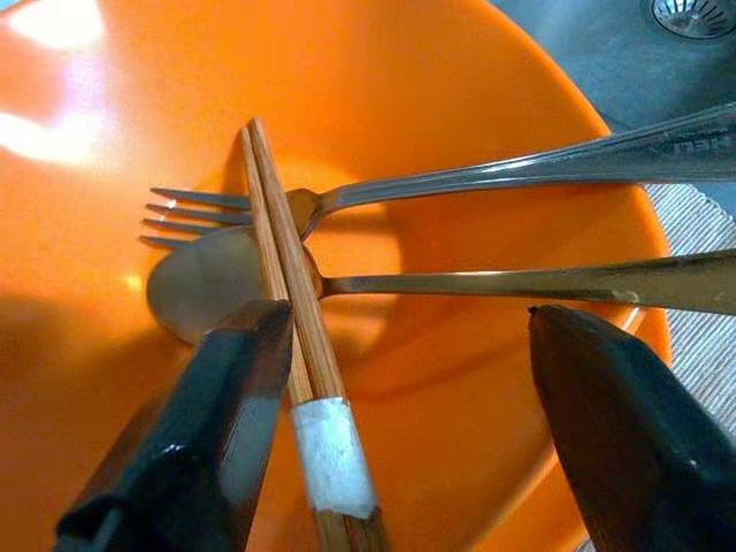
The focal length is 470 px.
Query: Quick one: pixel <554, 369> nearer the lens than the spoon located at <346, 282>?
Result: Yes.
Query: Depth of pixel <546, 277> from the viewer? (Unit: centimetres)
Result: 10.6 centimetres.
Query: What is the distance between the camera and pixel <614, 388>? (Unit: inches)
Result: 2.7 inches.
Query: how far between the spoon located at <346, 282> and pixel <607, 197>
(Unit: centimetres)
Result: 7.4 centimetres.
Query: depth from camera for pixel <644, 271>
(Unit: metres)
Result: 0.095 metres.
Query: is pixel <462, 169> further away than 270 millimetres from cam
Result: No.
